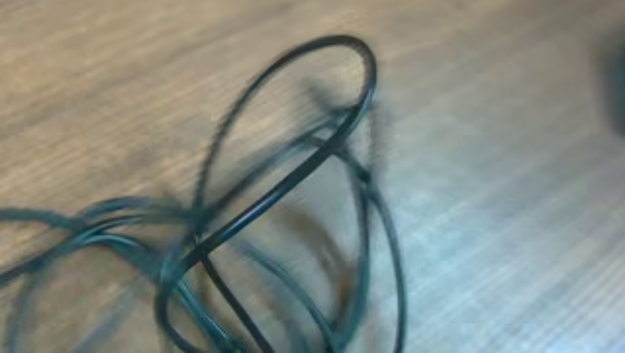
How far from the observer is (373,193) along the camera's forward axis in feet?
0.937

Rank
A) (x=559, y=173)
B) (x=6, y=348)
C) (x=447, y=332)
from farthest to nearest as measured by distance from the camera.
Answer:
(x=559, y=173) > (x=447, y=332) > (x=6, y=348)

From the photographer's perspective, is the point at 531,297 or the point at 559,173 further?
the point at 559,173

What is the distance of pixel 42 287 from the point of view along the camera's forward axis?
217 millimetres

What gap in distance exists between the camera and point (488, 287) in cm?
29.1

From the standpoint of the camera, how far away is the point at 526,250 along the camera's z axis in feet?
1.004

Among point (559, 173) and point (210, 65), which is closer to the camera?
point (210, 65)

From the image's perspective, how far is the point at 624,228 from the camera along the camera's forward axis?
1.094ft

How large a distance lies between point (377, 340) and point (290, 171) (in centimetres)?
7.7

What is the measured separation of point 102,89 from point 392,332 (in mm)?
155

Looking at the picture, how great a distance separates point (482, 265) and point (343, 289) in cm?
6.9

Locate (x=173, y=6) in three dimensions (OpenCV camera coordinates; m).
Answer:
(-0.063, -0.077, 0.282)

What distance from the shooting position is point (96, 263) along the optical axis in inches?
8.96

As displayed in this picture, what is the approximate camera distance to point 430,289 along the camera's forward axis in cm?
27.9

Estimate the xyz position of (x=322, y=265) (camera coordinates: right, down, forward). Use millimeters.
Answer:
(3, 36, 263)

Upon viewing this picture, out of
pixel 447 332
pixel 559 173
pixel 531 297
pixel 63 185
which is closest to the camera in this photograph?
pixel 63 185

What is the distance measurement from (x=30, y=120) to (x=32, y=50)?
0.107ft

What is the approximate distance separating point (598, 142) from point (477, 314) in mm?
127

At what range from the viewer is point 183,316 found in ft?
0.765

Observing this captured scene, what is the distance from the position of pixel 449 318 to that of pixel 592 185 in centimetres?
11.4

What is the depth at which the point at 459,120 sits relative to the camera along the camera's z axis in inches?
12.59

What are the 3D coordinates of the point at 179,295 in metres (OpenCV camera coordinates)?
(-0.050, 0.045, 0.235)

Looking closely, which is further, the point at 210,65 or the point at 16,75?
the point at 210,65
